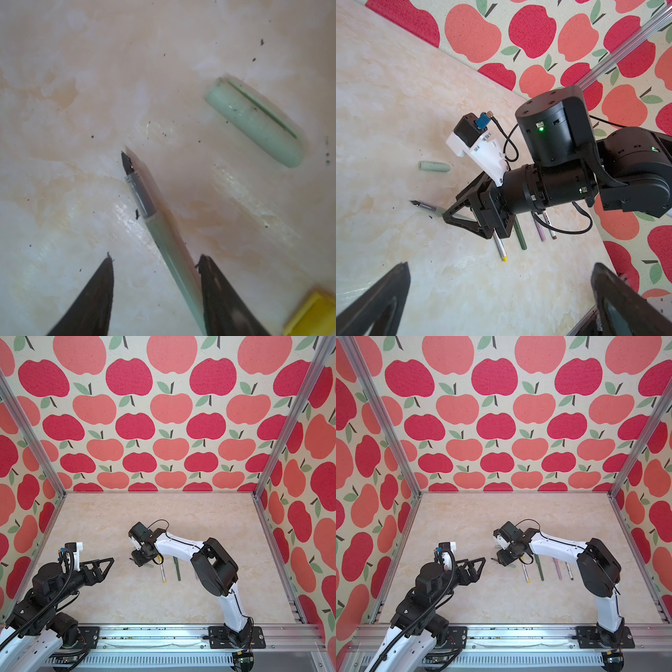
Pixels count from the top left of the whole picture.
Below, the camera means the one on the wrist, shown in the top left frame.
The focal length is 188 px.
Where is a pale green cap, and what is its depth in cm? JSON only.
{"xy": [256, 122], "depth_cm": 9.5}
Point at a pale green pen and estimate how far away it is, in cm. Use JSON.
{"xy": [161, 232], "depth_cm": 11.3}
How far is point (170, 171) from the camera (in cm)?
11.8
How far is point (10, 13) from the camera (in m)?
0.13
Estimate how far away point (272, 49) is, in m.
0.10
